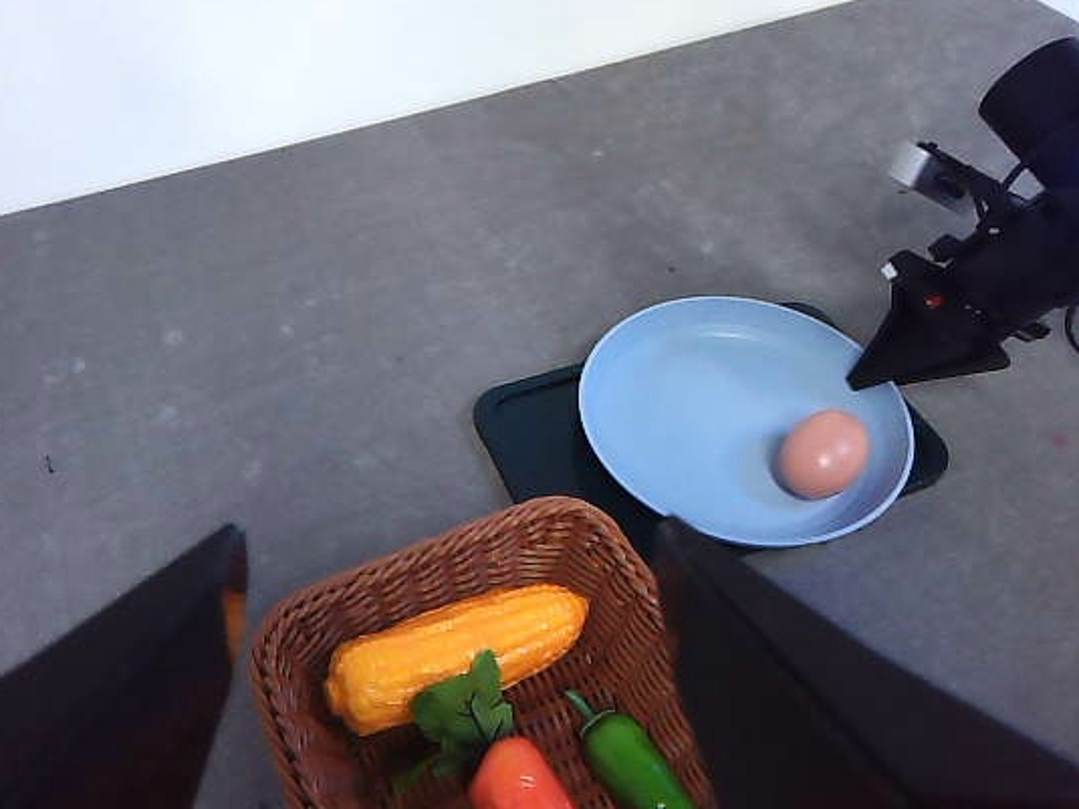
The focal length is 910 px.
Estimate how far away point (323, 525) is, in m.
0.563
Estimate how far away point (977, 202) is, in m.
0.535
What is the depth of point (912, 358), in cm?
57.8
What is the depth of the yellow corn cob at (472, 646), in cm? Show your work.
Actual size ≈ 14.1 cm
Endpoints: (327, 699), (588, 604)
Apparent size = √((588 − 327)² + (699 − 604)²) = 278 px
Distance = focal length × actual size / apparent size = 910 × 14.1 / 278 = 46.2 cm
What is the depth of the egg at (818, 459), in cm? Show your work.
Actual size ≈ 6.1 cm
Endpoints: (795, 491), (852, 415)
Apparent size = √((852 − 795)² + (491 − 415)²) = 95 px
Distance = focal length × actual size / apparent size = 910 × 6.1 / 95 = 58.4 cm
